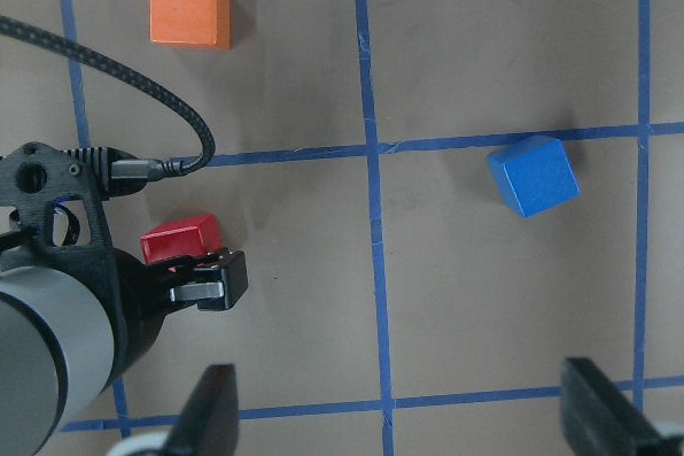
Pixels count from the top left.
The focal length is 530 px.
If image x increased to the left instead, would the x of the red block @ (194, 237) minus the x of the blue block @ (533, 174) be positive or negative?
Positive
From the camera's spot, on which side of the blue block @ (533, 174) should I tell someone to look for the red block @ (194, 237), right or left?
Left
